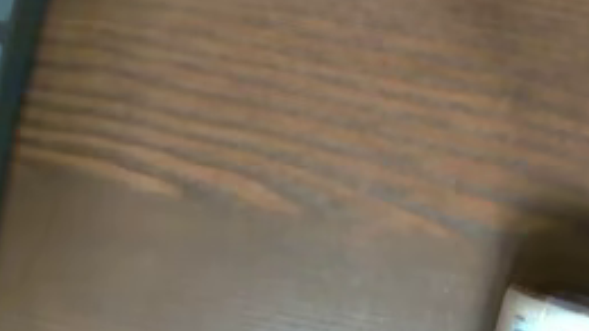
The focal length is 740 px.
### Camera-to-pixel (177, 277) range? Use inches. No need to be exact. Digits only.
14

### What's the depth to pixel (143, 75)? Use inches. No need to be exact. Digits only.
15

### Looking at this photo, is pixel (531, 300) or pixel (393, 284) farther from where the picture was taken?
pixel (393, 284)

